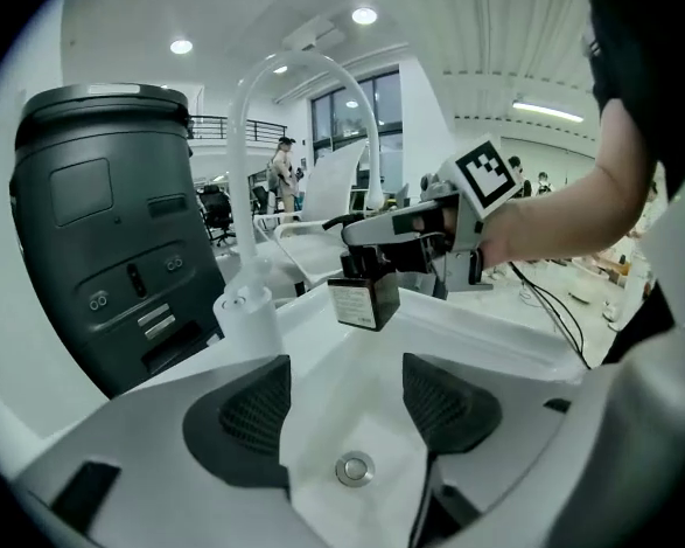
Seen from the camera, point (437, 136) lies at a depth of 111 inches.
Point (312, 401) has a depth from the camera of 8 inches.
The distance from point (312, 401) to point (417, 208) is 10 inches.
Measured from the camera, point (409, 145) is 127 inches away.
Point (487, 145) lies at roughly 5 inches from the camera.
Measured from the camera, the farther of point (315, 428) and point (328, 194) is point (328, 194).
